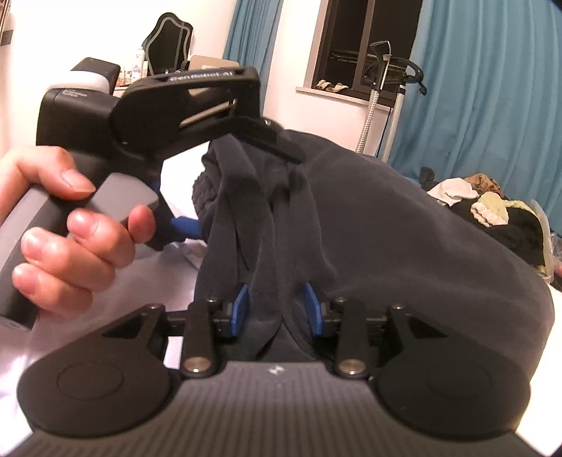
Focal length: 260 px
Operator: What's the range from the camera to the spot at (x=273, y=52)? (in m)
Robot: 1.607 m
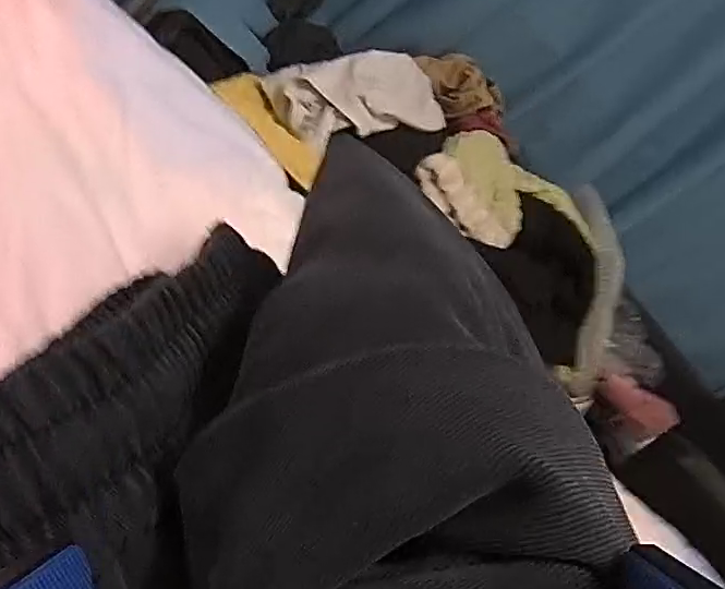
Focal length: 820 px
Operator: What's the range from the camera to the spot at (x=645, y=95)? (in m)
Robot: 1.541 m
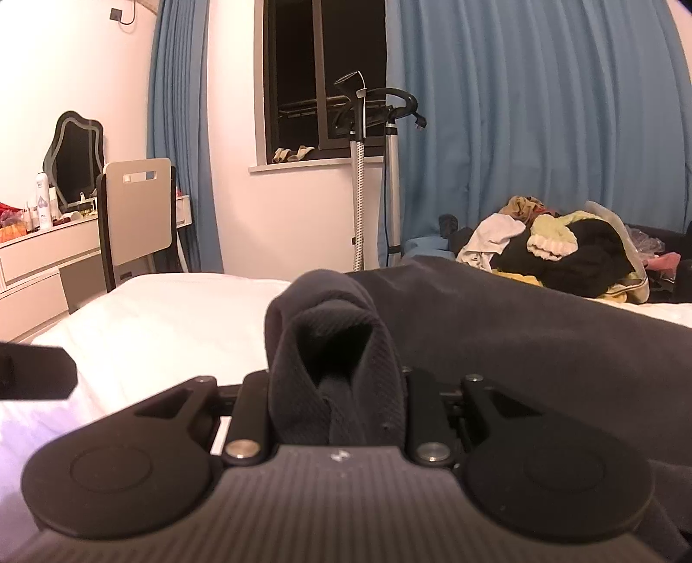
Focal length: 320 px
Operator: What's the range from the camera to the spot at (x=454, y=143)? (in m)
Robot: 1.210 m
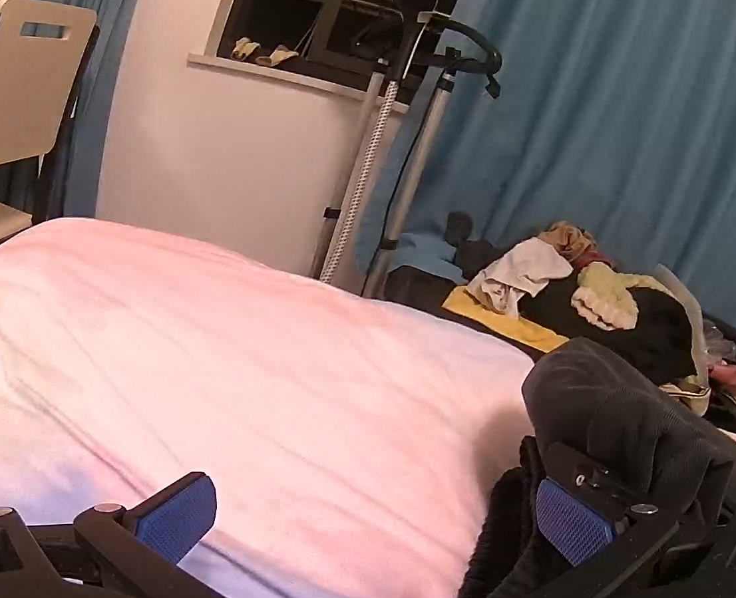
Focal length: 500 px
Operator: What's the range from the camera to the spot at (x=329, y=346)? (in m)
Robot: 0.401 m
